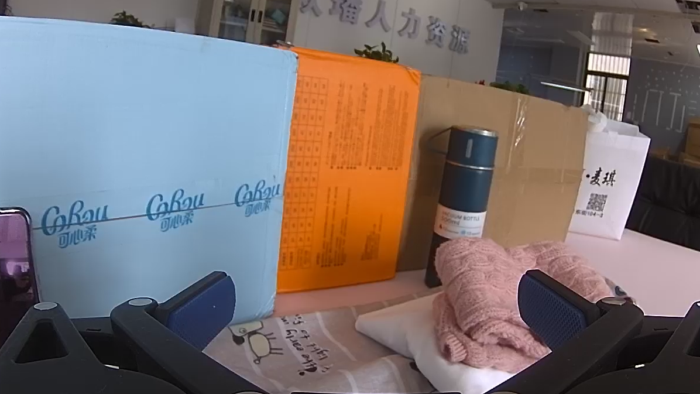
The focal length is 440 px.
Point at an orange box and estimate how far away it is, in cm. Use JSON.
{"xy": [354, 113], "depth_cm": 50.7}
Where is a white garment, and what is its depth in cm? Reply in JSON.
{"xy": [403, 327], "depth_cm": 38.4}
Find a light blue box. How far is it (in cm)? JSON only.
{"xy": [136, 142], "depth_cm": 28.4}
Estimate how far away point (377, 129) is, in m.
0.527
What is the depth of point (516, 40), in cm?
637.0
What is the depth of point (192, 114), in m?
0.319
